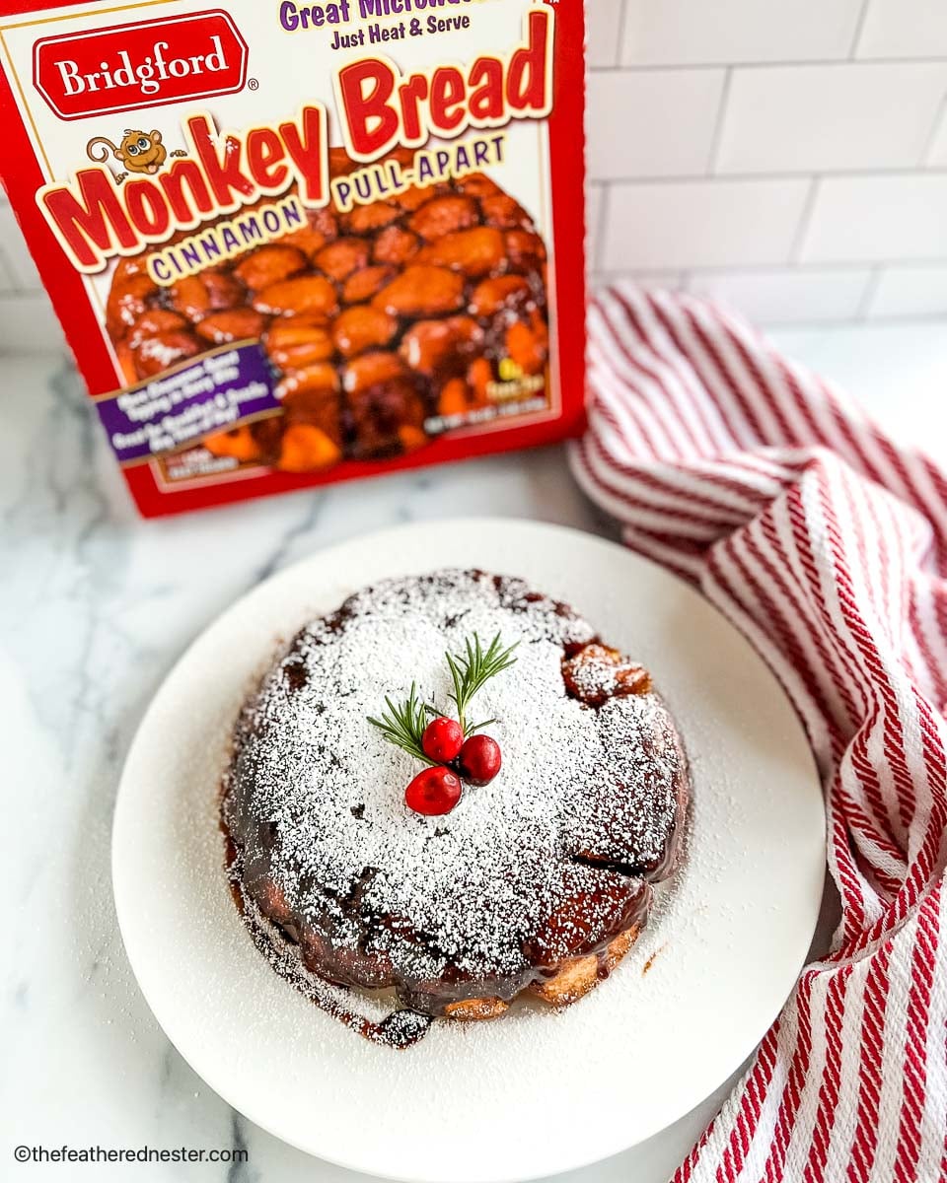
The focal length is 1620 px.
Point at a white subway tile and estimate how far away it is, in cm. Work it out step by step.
Location: (703, 224)
Edge pixels: (606, 231), (800, 214)
Apparent size = √((800 − 606)² + (231 − 214)²) = 195 px
Actual size ≈ 13.8 cm
Distance from the camera = focal length × actual size ÷ apparent size = 1620 × 13.8 ÷ 195 = 114.6 cm
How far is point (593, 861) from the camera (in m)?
0.890
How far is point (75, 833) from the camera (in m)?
0.969
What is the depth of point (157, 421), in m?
1.024
